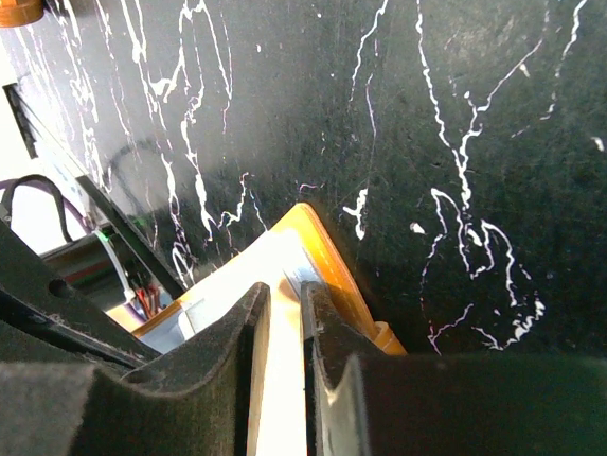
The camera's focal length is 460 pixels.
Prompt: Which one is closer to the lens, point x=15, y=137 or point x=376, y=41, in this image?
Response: Point x=376, y=41 is nearer the lens.

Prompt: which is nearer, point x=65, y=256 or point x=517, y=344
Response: That's point x=517, y=344.

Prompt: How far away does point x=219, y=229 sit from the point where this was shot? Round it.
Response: The camera is 20 cm from point x=219, y=229.

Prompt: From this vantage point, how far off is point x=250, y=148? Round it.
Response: About 16 cm from the camera.

